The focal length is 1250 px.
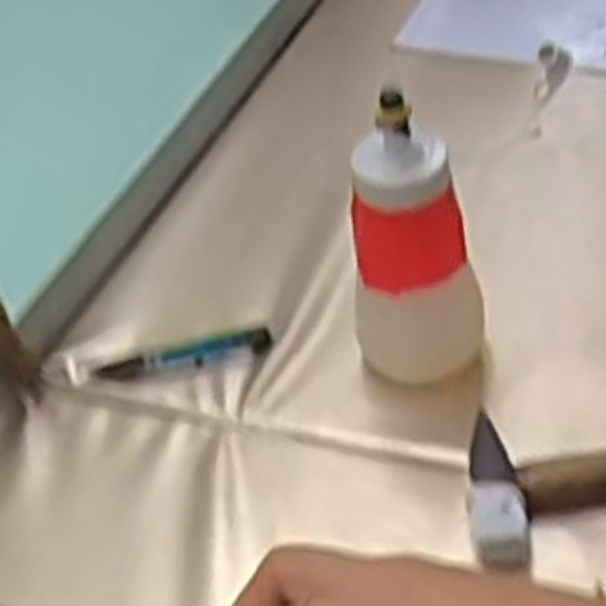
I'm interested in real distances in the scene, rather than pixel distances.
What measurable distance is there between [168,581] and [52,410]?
0.455ft

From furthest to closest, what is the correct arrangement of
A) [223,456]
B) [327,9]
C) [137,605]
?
[327,9] → [223,456] → [137,605]

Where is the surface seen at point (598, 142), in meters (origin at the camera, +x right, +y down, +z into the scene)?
(0.184, -0.100, 0.763)

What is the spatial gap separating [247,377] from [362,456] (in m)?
0.083

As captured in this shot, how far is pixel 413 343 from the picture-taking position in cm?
63.5

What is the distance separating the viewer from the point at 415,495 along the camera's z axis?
0.577m

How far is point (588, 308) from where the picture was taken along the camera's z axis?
0.653 m

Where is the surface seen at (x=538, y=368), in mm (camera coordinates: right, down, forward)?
(118, 33, 620)

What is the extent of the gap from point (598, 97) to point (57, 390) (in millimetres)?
388

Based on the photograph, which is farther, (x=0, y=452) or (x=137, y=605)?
(x=0, y=452)

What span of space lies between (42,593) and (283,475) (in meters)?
0.119

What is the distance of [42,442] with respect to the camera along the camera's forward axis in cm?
64.0

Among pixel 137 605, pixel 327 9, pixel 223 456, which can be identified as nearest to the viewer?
pixel 137 605

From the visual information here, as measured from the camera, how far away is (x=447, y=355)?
0.629m

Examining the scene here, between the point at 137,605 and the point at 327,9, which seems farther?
the point at 327,9

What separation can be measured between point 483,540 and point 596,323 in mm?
164

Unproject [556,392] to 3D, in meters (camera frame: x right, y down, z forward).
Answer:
(0.125, 0.044, 0.608)

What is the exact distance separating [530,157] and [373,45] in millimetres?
307

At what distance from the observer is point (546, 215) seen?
72.6 cm

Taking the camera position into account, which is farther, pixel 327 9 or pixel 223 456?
pixel 327 9

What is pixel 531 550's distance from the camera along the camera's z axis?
0.535 metres

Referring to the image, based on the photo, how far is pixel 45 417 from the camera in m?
0.651

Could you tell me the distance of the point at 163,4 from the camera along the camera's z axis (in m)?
1.173
